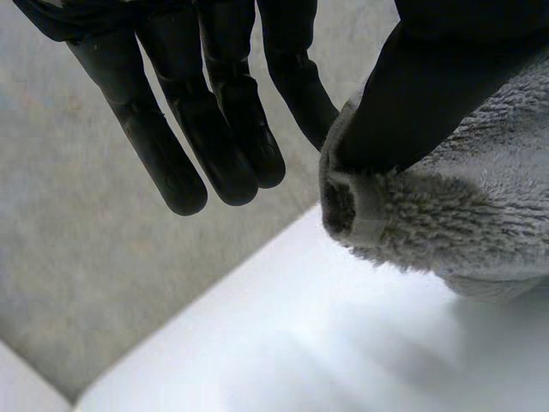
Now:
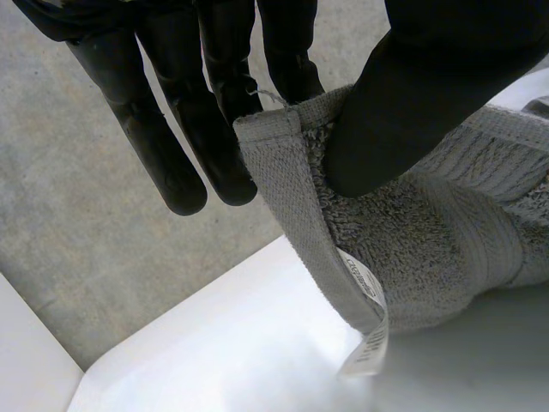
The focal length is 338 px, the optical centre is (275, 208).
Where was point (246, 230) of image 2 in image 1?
[232, 241]
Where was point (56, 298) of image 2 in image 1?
[34, 332]
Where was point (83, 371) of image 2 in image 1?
[71, 402]
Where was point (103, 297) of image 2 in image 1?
[87, 325]
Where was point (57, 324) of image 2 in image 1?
[39, 359]
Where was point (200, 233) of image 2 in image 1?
[184, 248]
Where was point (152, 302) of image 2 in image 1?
[140, 324]
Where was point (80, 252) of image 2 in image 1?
[57, 281]
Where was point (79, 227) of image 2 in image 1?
[54, 254]
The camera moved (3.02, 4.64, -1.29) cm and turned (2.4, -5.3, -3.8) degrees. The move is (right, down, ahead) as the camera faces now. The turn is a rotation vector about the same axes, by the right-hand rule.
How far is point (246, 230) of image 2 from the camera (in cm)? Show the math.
Match in image 1: (232, 241)
Lens distortion: small
Corrected for the turn = (232, 241) rotated by (-2.4, 5.3, 3.8) degrees = (261, 253)
Disparity in y = 253 - 230 = 23 px
Pixels from centre = 253 - 208 = 45 px
Depth = (focal length × move down - pixels from centre × move ahead) / disparity = (338 × 4.64 - 45 × (-1.29)) / 23 = (1568.32 - (-58.05)) / 23 = 1626.37 / 23 = 70.7 cm
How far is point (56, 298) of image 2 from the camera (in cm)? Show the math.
Match in image 1: (34, 332)
Lens distortion: small
Corrected for the turn = (34, 332) rotated by (-2.4, 5.3, 3.8) degrees = (68, 326)
Disparity in y = 326 - 298 = 28 px
Pixels from centre = 326 - 208 = 118 px
Depth = (focal length × move down - pixels from centre × move ahead) / disparity = (338 × 4.64 - 118 × (-1.29)) / 28 = (1568.32 - (-152.22)) / 28 = 1720.54 / 28 = 61.4 cm
